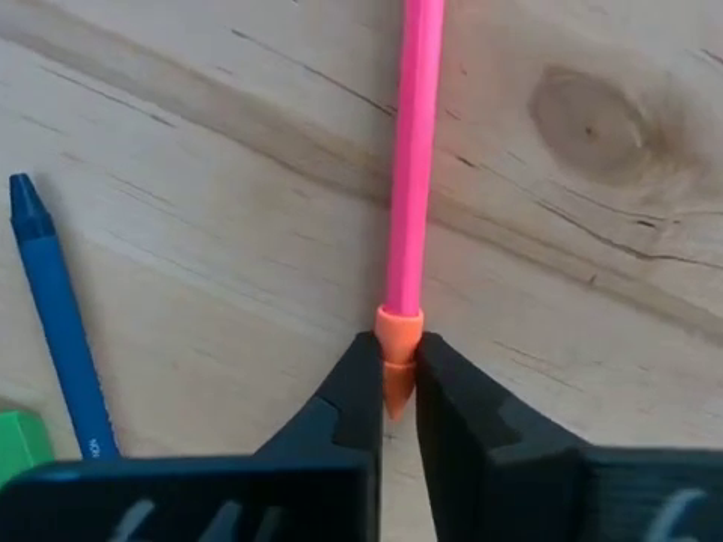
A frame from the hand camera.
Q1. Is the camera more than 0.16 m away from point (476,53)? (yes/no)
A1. No

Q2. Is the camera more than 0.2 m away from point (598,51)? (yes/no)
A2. No

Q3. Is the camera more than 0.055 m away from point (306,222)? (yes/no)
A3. Yes

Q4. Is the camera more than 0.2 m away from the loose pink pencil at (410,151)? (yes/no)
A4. No

